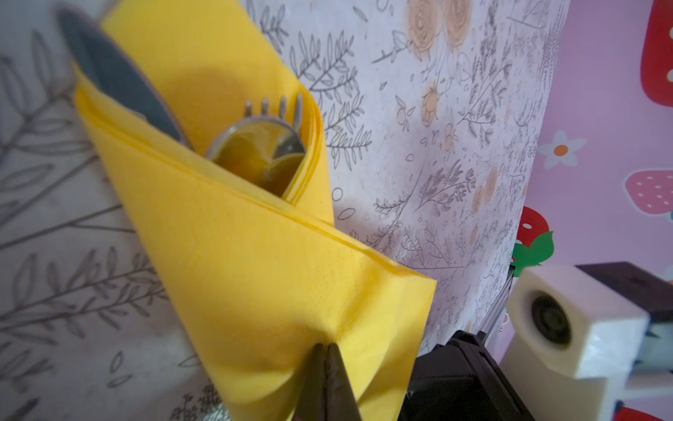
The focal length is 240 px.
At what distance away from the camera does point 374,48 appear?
98 mm

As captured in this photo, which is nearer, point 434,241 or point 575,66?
point 434,241

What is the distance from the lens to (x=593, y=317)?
0.084 meters

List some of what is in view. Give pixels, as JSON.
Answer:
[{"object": "knife", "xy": [116, 84]}]

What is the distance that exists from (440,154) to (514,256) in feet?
1.700

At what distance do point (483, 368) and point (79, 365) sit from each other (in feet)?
0.593

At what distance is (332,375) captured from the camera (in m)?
0.074

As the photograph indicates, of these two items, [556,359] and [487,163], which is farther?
[487,163]

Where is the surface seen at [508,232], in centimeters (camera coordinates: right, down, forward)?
(30.4, 1.8, 39.2)

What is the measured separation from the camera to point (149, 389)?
68 millimetres

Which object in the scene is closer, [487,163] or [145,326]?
[145,326]

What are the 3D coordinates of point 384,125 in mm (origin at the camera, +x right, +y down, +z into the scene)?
(28, -43, 113)

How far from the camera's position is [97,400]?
2.35 inches

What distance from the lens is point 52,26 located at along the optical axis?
0.142 ft

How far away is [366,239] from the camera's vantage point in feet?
0.406

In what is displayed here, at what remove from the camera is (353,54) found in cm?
9.1

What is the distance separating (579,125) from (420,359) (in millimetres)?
514

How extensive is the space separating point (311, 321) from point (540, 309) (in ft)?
0.345
